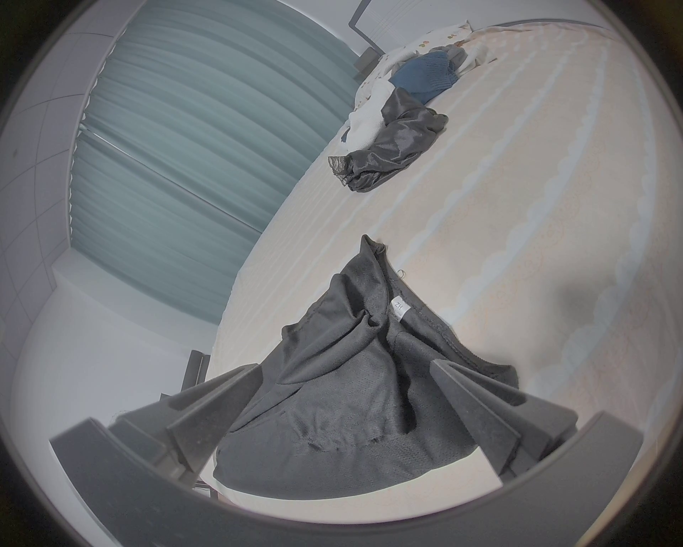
Pixel x=193, y=356 — depth (metres)? No need to be exact. Reply in plain English.
Answer: About 1.79 m.
Pixel x=314, y=275 — depth (metres)? No need to be exact. Reply in plain English.
Answer: About 0.32 m.
Pixel x=191, y=284 — depth (metres)? No need to be exact. Reply in plain English.
Answer: About 1.78 m.
Pixel x=418, y=235 — depth (metres)? No need to be exact. Reply in plain English.
Answer: About 0.18 m.
Pixel x=308, y=115 — depth (metres)? No need to be exact. Reply in plain English.
Answer: About 1.12 m.
Pixel x=393, y=334 — depth (metres)? No need to be exact. Reply in plain English.
Answer: About 0.14 m.
What's the range from the camera to pixel x=197, y=217 (metres)? No need to be exact. Reply in plain English.
Answer: It's about 1.38 m away.
